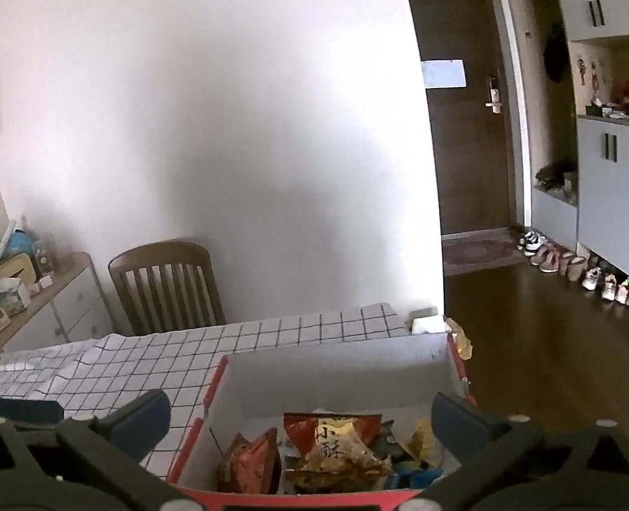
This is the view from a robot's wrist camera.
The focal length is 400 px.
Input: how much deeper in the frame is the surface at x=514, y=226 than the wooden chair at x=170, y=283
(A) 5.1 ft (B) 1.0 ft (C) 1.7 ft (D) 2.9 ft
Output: A
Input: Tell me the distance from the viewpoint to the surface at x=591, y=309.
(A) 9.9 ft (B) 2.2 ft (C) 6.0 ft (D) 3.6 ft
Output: C
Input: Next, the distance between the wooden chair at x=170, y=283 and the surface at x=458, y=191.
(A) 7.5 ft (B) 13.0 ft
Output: A
